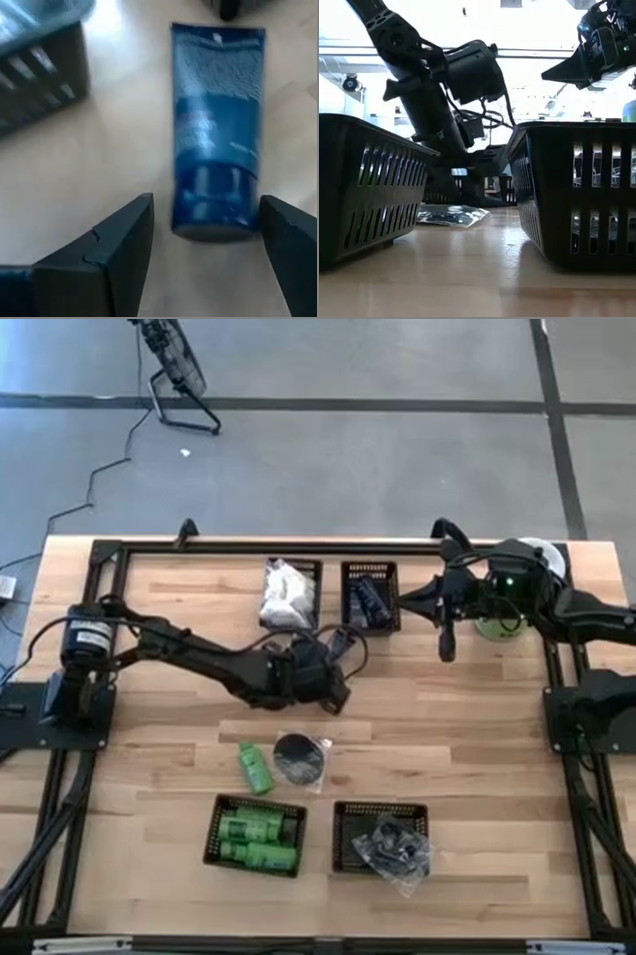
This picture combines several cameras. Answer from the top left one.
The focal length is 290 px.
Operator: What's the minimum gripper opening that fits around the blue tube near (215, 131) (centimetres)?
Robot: It's about 3.0 cm across.
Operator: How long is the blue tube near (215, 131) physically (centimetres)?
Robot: I'd say 8.1 cm.
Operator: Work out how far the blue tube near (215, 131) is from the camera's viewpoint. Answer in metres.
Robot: It's 0.096 m away.
